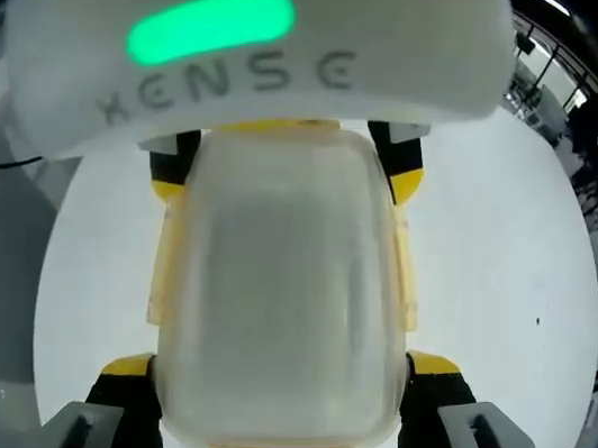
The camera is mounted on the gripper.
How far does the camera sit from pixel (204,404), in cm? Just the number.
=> 6.4
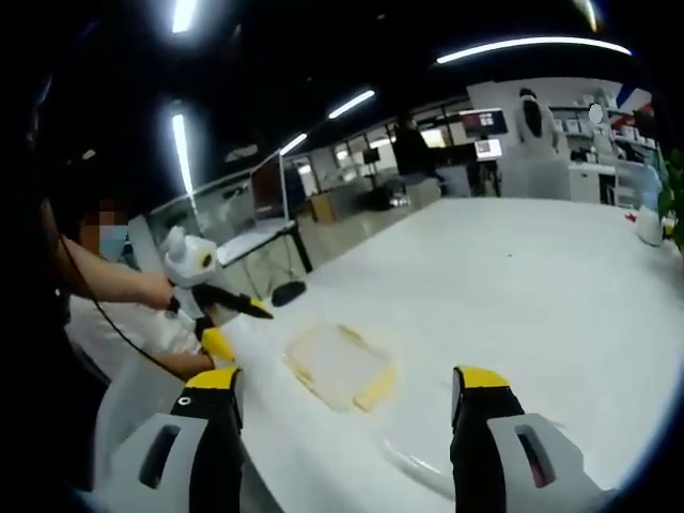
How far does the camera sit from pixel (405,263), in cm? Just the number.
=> 55.6
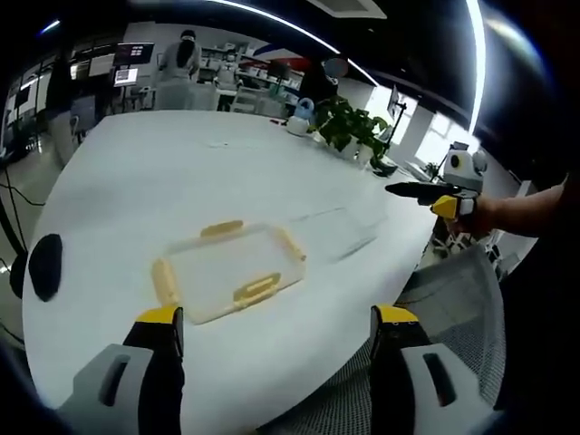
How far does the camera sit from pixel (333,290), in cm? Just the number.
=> 25.1
